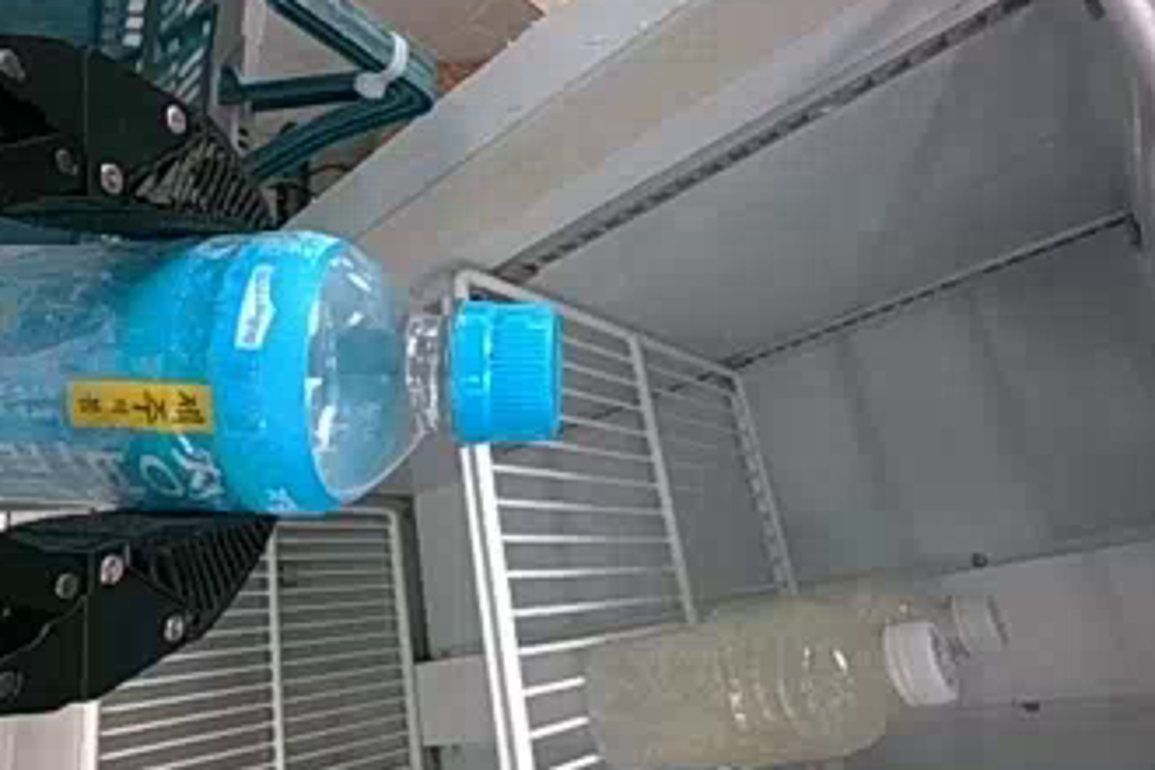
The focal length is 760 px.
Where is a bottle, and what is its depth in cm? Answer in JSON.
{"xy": [215, 376], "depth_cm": 14.5}
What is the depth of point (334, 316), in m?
0.15
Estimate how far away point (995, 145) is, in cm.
37.1
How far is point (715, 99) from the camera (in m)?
0.31
